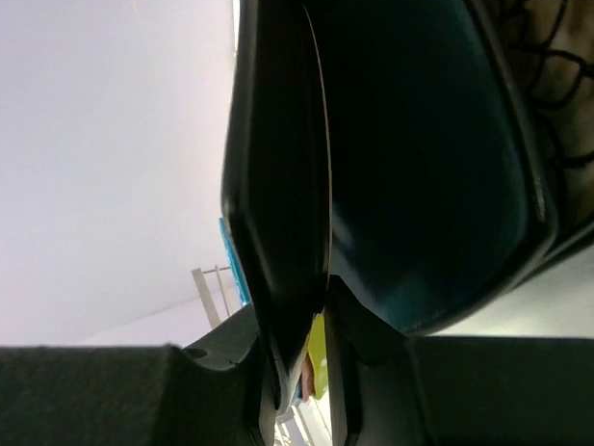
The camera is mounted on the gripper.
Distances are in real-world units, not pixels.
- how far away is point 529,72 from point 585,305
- 8.2cm
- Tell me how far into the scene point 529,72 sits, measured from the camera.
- 8.4cm
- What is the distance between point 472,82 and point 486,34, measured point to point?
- 1.0cm
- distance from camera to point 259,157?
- 7.2cm
